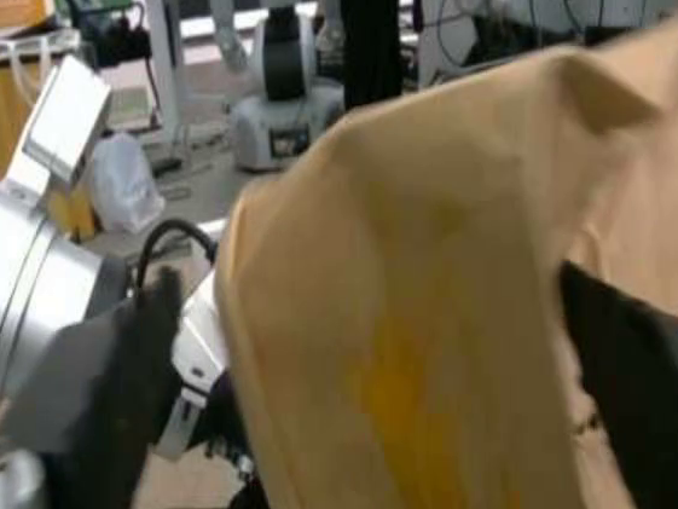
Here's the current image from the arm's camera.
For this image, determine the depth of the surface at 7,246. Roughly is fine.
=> 11 in.
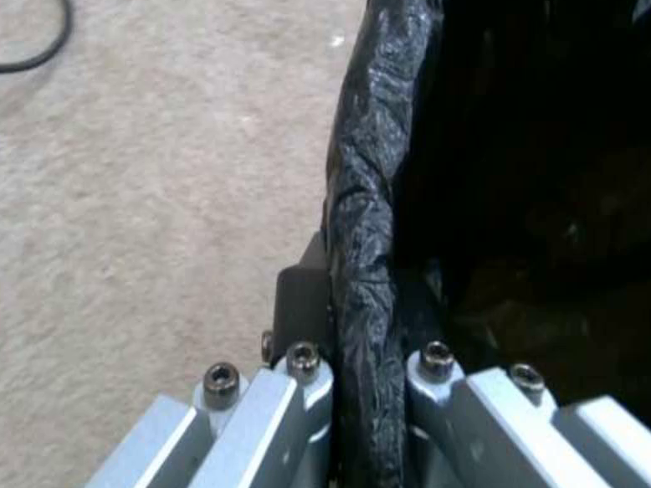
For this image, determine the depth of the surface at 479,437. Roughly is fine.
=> 3 in.
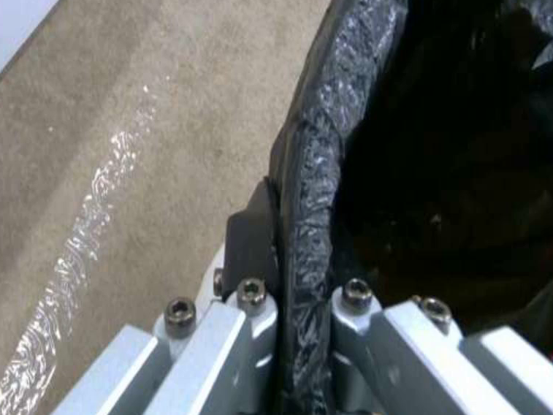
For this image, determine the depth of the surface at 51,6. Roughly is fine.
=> 22 in.
